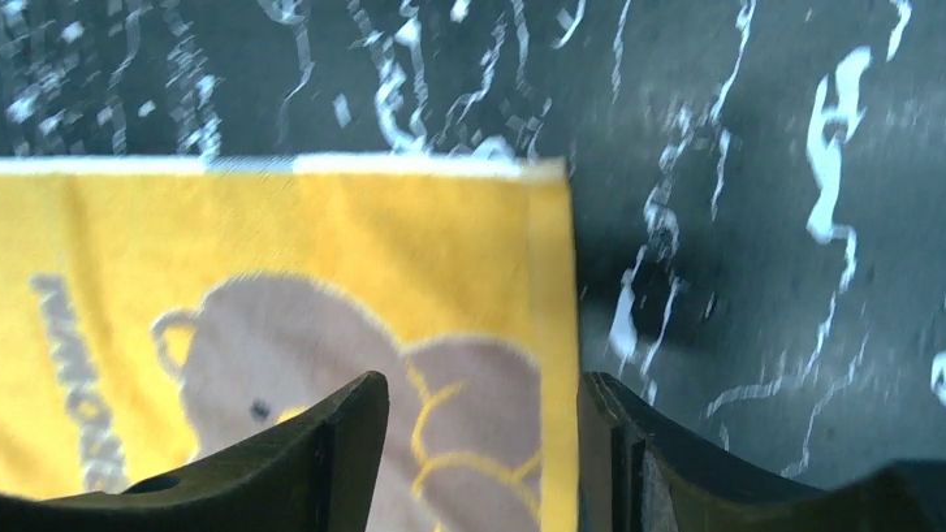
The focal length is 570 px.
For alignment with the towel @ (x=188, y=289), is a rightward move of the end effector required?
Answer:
no
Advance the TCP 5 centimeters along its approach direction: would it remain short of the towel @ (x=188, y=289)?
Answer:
yes
